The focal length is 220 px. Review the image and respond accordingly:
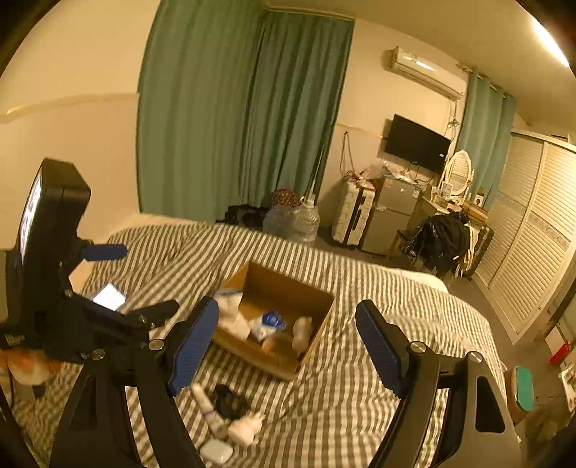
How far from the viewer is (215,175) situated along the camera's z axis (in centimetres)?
178.3

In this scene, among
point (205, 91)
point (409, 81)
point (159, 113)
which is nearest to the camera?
point (159, 113)

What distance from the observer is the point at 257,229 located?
2197 mm

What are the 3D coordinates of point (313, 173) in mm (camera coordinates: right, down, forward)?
(288, -756, 2371)

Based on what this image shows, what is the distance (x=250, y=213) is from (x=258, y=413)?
2.230 meters

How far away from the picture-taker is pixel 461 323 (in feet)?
1.829

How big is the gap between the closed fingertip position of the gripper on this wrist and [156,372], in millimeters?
87

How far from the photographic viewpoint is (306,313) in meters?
0.521

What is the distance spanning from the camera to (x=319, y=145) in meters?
2.240

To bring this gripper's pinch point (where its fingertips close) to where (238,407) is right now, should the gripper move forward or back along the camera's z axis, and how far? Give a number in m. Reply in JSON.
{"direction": "forward", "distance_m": 0.173}

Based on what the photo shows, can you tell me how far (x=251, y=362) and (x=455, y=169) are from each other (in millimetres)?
2693

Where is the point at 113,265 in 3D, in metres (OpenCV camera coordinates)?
(-0.503, 0.068, 0.494)

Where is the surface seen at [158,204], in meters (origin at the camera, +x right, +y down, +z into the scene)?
(-0.734, -0.213, 1.100)

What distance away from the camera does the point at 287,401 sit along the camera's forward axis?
34.7 cm

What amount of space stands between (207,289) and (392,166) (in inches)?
88.55

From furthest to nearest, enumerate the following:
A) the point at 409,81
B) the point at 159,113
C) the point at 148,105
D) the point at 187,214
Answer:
the point at 409,81 → the point at 187,214 → the point at 159,113 → the point at 148,105

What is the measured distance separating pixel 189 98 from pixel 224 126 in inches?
24.03

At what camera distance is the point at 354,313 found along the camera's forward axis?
21.21 inches

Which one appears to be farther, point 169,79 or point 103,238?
point 169,79

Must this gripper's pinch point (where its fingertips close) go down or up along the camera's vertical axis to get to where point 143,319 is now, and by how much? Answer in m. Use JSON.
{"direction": "down", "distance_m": 0.023}

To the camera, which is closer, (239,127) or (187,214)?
(187,214)

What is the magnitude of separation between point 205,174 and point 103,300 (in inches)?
53.78

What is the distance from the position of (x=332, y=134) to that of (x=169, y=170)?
5.465 ft

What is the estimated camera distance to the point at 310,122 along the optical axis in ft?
6.984

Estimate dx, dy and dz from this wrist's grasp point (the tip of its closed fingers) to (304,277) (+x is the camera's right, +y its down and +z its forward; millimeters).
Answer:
(47, 66, 508)

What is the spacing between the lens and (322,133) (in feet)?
7.125

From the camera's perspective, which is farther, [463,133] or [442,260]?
[463,133]
